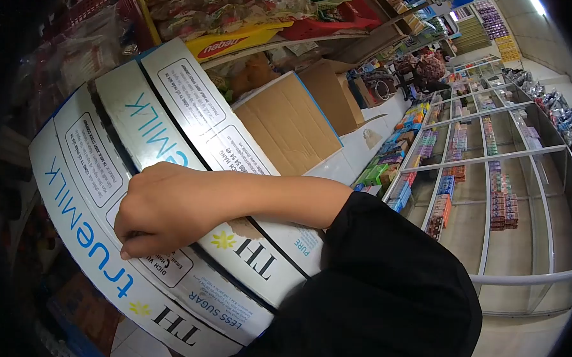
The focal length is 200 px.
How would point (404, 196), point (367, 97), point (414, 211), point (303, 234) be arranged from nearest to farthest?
point (303, 234) → point (367, 97) → point (404, 196) → point (414, 211)

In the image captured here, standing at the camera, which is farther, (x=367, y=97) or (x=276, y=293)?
(x=367, y=97)

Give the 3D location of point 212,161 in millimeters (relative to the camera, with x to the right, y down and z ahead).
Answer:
(-82, -19, 211)

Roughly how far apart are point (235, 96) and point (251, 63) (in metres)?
0.16

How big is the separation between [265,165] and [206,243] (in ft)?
0.38

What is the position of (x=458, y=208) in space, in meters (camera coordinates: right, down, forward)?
(1.307, 0.220, 1.056)

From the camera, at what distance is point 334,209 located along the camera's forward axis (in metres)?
0.24

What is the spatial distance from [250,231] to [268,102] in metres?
0.44

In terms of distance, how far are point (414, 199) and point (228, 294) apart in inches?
70.44

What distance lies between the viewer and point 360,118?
1.01m

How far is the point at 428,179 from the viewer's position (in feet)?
5.42

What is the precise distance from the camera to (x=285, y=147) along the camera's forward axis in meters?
0.58

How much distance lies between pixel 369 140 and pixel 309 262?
1932 mm

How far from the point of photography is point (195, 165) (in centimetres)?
20.2

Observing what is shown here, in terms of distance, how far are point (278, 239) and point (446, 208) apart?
108.0cm

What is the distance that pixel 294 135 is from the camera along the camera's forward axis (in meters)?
0.57

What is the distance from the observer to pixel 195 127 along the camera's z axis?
0.656ft

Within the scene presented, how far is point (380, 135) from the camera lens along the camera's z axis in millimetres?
1996

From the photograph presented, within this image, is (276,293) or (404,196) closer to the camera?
(276,293)

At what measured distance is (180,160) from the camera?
0.632 feet

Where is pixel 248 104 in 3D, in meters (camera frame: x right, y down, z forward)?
(-0.114, -0.225, 0.561)

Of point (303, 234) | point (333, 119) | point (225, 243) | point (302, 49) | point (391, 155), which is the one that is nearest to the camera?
point (225, 243)

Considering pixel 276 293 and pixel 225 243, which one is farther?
pixel 276 293
